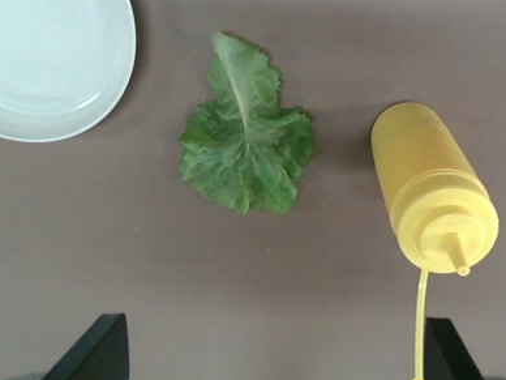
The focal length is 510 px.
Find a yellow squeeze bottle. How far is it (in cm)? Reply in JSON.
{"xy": [444, 216], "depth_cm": 29.4}
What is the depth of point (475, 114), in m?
0.448
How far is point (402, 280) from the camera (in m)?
0.517
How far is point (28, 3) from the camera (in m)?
0.409
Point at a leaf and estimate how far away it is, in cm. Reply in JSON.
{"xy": [247, 144], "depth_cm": 44.0}
